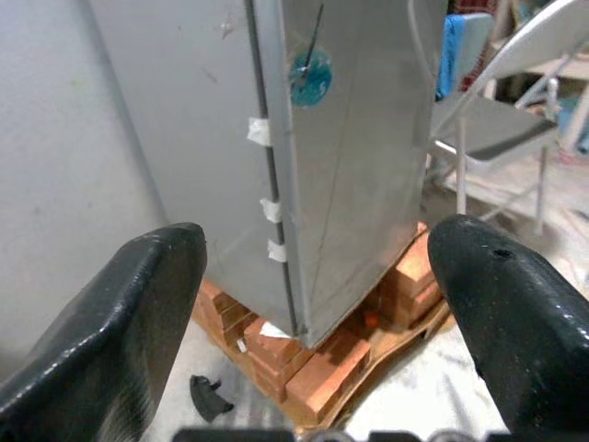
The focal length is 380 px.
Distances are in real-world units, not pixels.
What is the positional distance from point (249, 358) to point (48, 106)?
2.271 ft

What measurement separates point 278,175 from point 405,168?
1.352 ft

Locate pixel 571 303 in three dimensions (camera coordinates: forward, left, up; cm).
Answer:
(6.1, -4.5, -1.4)

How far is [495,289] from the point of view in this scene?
2.88 inches

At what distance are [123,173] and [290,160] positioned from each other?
1.790 ft

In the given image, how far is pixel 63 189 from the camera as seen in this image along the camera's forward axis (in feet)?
2.611

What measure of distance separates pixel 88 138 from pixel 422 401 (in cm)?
94.9

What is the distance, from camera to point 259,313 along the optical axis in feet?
2.653

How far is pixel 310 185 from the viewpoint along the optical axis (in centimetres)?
54.2

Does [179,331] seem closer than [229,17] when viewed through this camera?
Yes

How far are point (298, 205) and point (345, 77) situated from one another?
0.618 feet

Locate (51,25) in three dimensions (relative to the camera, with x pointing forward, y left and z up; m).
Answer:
(0.684, 0.448, 0.357)

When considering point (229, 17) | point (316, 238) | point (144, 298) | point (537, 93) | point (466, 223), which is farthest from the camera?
point (537, 93)

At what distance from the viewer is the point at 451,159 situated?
97.5cm

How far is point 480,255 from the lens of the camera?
79 millimetres

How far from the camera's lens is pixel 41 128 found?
73.2 centimetres

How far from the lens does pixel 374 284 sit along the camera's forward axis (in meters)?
0.874

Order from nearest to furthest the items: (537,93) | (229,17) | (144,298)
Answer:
(144,298), (229,17), (537,93)

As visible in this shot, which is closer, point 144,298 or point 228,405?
point 144,298

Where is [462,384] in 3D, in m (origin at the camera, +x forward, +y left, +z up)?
(0.892, -0.397, -0.392)

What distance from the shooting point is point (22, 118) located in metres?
0.706

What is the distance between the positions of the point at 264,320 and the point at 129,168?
1.539 feet

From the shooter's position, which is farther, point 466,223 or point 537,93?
point 537,93
